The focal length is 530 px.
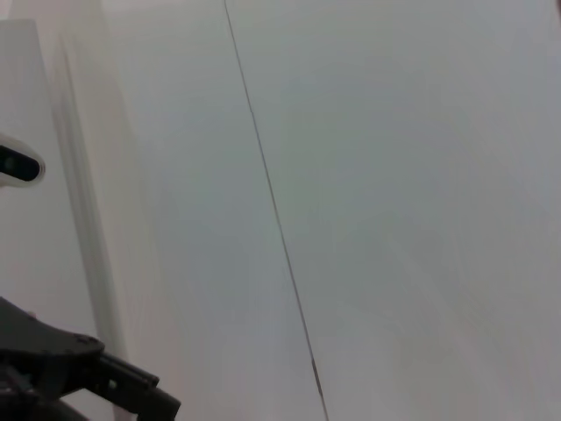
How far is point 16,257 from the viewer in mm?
1307

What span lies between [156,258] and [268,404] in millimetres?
387

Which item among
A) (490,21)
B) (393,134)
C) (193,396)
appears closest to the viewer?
(490,21)

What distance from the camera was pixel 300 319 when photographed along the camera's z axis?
643mm

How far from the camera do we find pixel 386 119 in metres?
0.497

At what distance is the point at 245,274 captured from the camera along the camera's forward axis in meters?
0.730

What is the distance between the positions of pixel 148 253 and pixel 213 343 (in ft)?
0.895

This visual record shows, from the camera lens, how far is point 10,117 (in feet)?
4.406

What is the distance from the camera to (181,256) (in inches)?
35.31

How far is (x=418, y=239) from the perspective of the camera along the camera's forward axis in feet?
1.602

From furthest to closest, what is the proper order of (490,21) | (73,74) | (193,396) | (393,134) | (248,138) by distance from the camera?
1. (73,74)
2. (193,396)
3. (248,138)
4. (393,134)
5. (490,21)

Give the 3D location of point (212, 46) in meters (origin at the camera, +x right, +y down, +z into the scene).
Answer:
(-0.099, -0.224, 0.718)

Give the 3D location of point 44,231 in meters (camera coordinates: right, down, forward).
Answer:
(-0.602, 0.046, 1.333)

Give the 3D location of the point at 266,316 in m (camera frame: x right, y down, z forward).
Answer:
(-0.027, 0.137, 0.703)

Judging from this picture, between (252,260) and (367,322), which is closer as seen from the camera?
(367,322)

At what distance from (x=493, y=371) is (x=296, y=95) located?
0.340 metres

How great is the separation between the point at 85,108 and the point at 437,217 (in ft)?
3.206

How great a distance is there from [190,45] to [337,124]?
32.4 centimetres

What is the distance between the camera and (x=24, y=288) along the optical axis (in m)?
1.303

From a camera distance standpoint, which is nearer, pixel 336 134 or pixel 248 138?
pixel 336 134

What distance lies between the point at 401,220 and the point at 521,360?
15.4 centimetres

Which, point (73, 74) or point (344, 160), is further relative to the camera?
point (73, 74)

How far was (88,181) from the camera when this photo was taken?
1.287 meters
